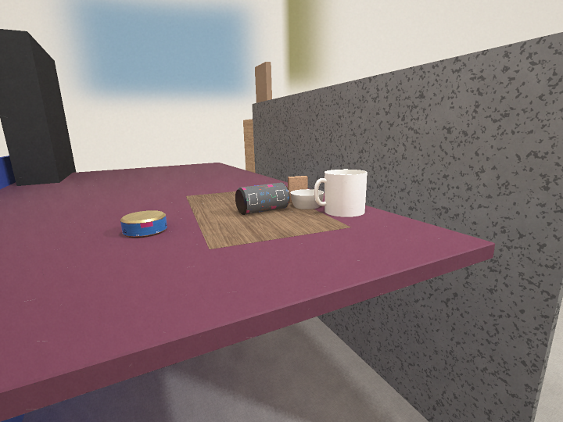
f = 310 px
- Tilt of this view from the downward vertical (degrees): 75 degrees
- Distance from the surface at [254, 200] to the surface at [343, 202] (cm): 20 cm
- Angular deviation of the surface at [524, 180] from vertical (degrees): 0 degrees
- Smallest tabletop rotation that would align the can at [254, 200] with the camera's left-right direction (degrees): 29 degrees
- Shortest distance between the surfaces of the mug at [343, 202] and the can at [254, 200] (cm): 7 cm
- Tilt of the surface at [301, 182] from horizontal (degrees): 90 degrees
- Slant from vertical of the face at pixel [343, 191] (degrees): 1 degree
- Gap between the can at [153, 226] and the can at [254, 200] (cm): 17 cm
